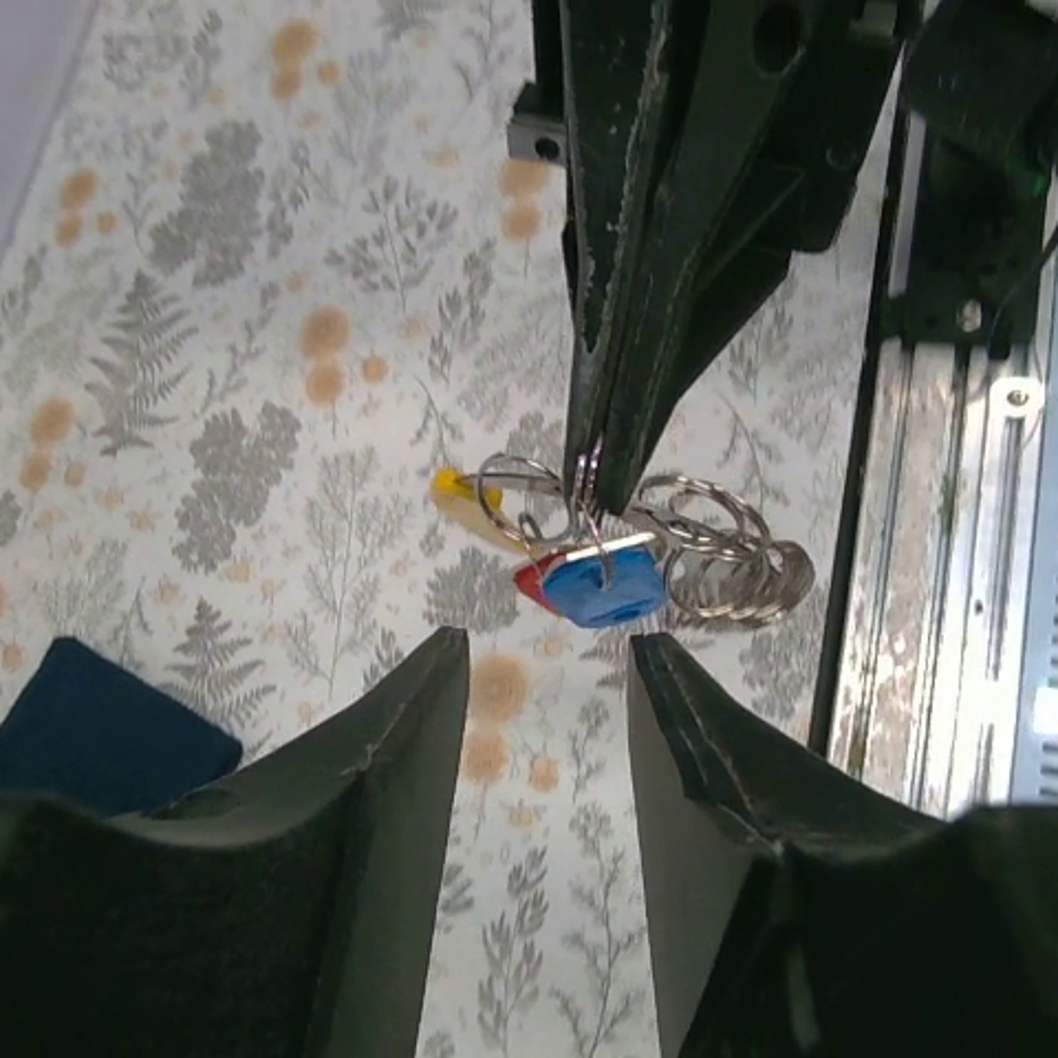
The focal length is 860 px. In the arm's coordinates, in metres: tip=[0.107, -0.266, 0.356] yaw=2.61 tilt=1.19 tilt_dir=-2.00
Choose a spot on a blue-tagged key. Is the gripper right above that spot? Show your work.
Blue-tagged key: at (609, 585)
Where the gripper would land: (704, 756)
Error right in the image ≈ 0.009 m (measured in the arm's xy plane; from this camera angle, the point appears left of the landing spot)
Error up in the image ≈ 0.016 m
Image right, in the arm's axes = (cos(yaw), sin(yaw)) = (cos(2.61), sin(2.61)) = (-0.862, 0.507)
Image up, in the arm's axes = (-sin(yaw), cos(yaw)) = (-0.507, -0.862)
Move = error right × image right + error up × image up = 0.009 × (-0.862, 0.507) + 0.016 × (-0.507, -0.862) = (-0.016, -0.009) m
Goal = tip + move = (0.107, -0.266) + (-0.016, -0.009) = (0.091, -0.275) m
Distance to move = √((-0.016)² + (-0.009)²) = 0.018 m
Lined up (within 0.02 m)? 0.018 < 0.02, so yes
